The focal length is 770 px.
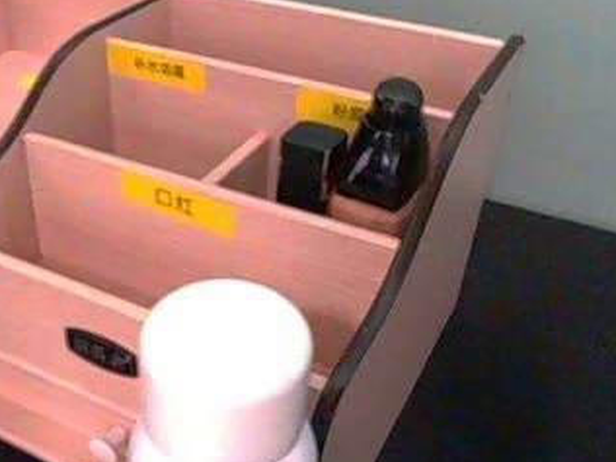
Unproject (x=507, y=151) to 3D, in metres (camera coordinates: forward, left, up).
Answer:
(0.485, -0.118, 0.047)

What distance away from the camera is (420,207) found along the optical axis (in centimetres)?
25.2

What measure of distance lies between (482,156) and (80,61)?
172 millimetres

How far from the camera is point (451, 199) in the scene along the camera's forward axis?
284 millimetres

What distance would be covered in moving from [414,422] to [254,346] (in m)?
0.20

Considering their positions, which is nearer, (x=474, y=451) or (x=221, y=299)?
(x=221, y=299)

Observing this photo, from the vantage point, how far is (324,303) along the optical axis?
0.28 metres

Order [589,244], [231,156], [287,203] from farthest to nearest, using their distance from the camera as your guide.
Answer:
[589,244], [231,156], [287,203]

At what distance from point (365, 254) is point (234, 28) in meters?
0.16

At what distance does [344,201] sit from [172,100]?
10.7cm

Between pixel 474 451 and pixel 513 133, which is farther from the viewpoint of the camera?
pixel 513 133

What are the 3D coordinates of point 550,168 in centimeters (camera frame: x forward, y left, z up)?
(48.0, -14.2, 3.6)

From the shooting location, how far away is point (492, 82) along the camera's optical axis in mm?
286

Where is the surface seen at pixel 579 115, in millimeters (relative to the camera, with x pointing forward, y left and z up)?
(459, -150, 63)

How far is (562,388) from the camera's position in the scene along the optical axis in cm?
35.9

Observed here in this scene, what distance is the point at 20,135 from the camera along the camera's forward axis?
300 mm

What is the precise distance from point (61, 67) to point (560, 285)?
0.28 meters

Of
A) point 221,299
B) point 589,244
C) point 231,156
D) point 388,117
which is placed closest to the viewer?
point 221,299

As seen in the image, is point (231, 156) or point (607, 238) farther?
point (607, 238)

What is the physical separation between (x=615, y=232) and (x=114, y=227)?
307mm

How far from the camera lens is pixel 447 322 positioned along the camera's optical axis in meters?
0.39

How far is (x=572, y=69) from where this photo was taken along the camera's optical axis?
1.469 ft

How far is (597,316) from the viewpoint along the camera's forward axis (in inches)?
15.98
